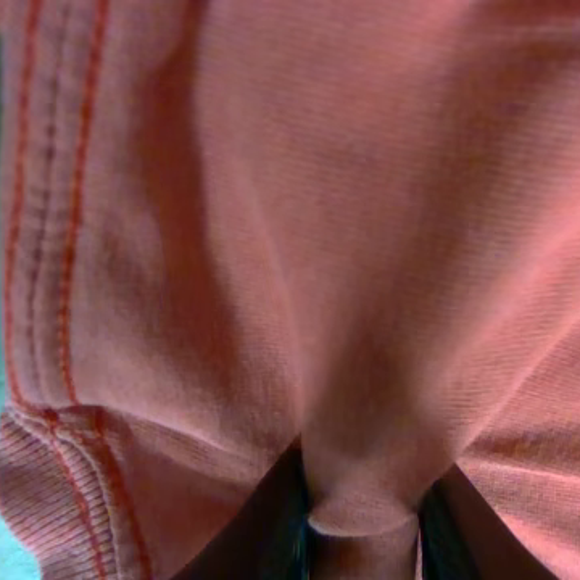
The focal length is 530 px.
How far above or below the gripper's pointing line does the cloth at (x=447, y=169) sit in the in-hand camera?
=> Up 2.1 inches
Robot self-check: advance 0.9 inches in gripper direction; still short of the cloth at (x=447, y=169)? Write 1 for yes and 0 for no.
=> 0
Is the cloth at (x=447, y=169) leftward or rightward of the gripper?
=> Right
